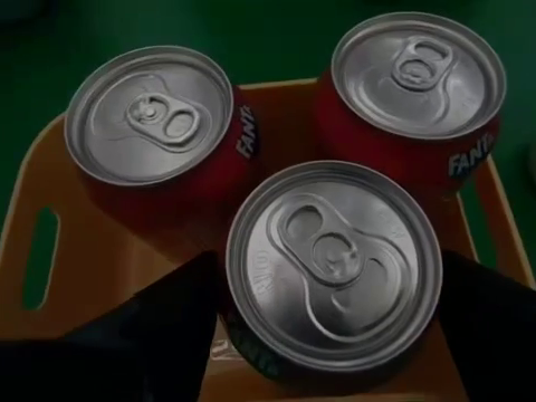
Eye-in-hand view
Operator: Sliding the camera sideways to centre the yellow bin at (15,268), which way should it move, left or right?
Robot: left
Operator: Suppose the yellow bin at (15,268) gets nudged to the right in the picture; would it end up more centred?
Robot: yes
